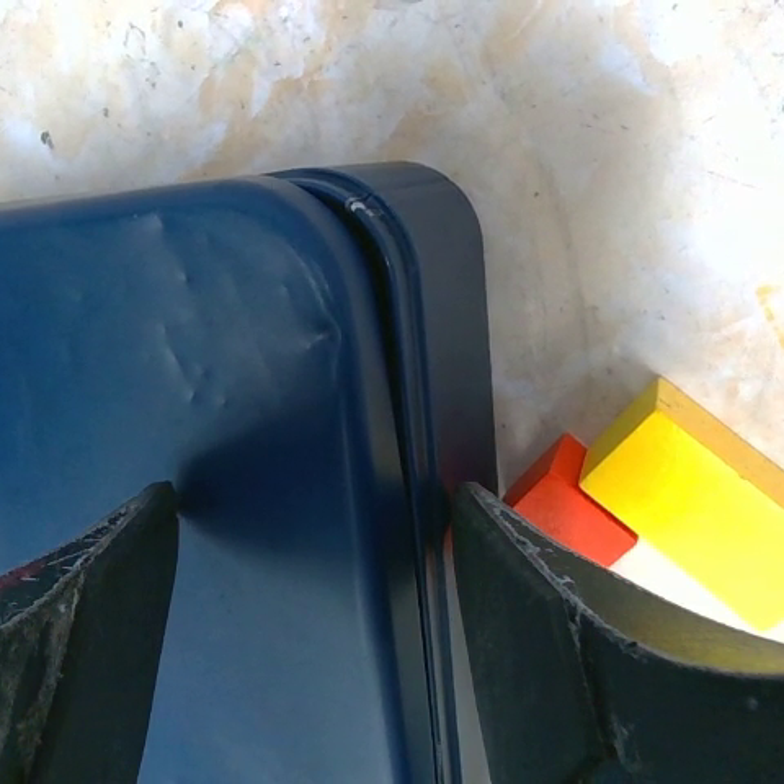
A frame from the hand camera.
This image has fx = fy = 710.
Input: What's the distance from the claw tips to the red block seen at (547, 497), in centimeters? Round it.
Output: 6 cm
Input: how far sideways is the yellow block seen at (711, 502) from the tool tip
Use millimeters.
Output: right: 83 mm
